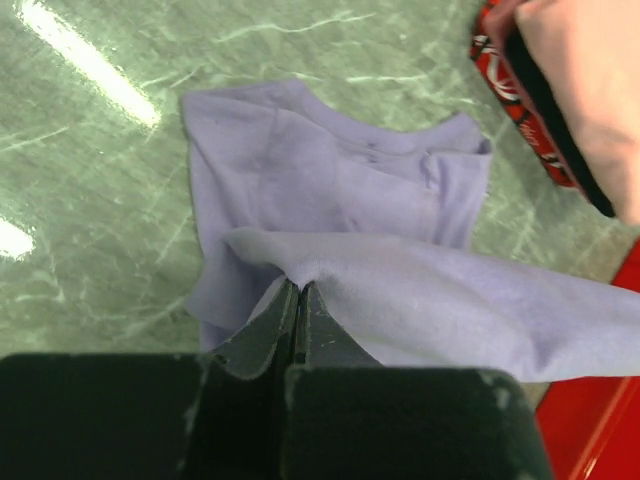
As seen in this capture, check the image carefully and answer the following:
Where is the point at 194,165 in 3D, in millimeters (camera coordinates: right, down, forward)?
(-82, -51, 259)

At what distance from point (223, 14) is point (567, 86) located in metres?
0.257

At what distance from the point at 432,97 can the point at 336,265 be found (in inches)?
9.95

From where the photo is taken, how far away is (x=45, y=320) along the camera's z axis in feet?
0.777

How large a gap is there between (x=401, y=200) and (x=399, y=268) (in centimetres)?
18.8

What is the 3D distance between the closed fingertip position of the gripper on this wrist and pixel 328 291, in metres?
0.012

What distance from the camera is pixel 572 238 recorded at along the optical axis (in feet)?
1.655

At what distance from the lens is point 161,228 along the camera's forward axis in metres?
0.259

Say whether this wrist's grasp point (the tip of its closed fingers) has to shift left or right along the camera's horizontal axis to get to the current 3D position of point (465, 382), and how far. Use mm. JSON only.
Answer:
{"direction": "right", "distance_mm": 18}

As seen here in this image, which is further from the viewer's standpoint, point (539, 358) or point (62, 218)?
point (62, 218)

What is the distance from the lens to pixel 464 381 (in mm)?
33

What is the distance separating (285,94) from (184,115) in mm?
74

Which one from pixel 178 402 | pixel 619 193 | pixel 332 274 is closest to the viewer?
pixel 178 402

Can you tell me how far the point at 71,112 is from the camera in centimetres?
22.3

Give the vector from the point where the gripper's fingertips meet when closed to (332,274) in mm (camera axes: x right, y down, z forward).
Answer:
(11, -5, 6)

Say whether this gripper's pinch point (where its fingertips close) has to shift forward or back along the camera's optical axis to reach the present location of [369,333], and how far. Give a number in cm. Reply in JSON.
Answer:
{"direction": "forward", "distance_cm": 2.5}

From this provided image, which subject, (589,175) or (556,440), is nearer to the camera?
(589,175)

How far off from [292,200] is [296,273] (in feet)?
0.463

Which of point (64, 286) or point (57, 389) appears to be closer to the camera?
point (57, 389)

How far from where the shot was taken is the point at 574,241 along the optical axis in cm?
50.7

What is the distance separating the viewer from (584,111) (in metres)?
0.305

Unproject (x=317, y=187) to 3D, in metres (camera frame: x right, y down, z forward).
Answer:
(-0.001, -0.040, 0.288)

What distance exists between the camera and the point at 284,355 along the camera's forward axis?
0.083 meters

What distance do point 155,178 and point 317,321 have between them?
0.193 m

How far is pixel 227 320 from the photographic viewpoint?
277mm

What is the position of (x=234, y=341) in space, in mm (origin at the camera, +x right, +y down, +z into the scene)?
(-19, 22, 88)

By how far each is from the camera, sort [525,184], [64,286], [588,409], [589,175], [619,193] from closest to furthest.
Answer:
[64,286]
[619,193]
[589,175]
[525,184]
[588,409]
